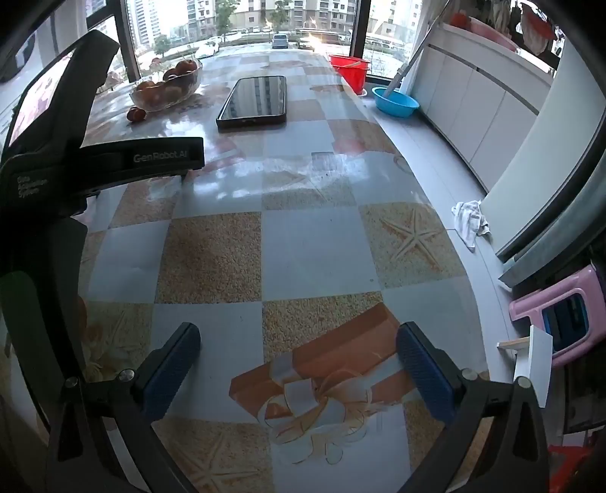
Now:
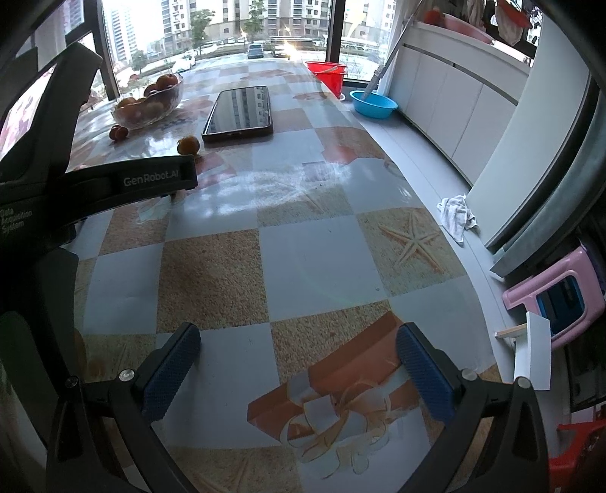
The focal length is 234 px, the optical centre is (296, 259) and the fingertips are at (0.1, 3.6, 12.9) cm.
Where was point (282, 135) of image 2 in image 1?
[295, 124]
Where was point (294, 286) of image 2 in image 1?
[289, 269]
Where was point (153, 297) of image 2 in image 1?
[155, 269]
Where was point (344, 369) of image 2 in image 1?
[329, 355]
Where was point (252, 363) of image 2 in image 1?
[240, 339]
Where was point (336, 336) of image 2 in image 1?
[324, 321]
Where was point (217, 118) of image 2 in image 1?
[233, 104]
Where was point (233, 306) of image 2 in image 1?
[229, 284]
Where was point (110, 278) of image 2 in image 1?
[117, 249]
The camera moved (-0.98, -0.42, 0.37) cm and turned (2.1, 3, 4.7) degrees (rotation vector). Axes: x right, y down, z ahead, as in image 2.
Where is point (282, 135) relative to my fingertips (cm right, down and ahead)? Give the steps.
Same point in image 1: (295, 124)
Lens distortion: noticeable, but triangulation still works here
Without the rotation = (295, 124) rotated by (-2.1, -3, -4.7) degrees = (272, 136)
Disparity in x = 272 − 282 = -10 px
Pixels from centre = 272 − 296 = -24 px
Depth = (focal length × move right − pixels from centre × move ahead) ÷ disparity = (234 × (-0.98) − (-24) × 0.37) ÷ (-10) = (-229.32 − (-8.88)) ÷ (-10) = -220.44 ÷ (-10) = 22.0 cm
Right of the camera ≈ -1.5 cm
Down from the camera ≈ -12.9 cm
Offset = (right, down, depth) − fingertips = (-1.5, -12.9, 22.0) − (0.1, 3.6, 12.9) = (-1.6, -16.5, 9.1) cm
Between the fingers? no
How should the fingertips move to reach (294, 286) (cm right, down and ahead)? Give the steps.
Same point in image 1: (289, 269)
Lens distortion: small
Without the rotation = (289, 269) rotated by (-2.1, -3, -4.7) degrees = (278, 279)
Disparity in x = 278 − 294 = -16 px
Pixels from centre = 278 − 296 = -18 px
Depth = (focal length × move right − pixels from centre × move ahead) ÷ disparity = (234 × (-0.98) − (-18) × 0.37) ÷ (-16) = (-229.32 − (-6.66)) ÷ (-16) = -222.66 ÷ (-16) = 13.9 cm
Right of the camera = (x − centre x) × depth ÷ focal length = (294 − 296) × 13.9 ÷ 234 = -0.1 cm
Down from the camera = (y − centre y) × depth ÷ focal length = (286 − 259) × 13.9 ÷ 234 = 1.6 cm
Offset = (right, down, depth) − fingertips = (-0.1, 1.6, 13.9) − (0.1, 3.6, 12.9) = (-0.2, -2.0, 1.0) cm
Between the fingers? maybe
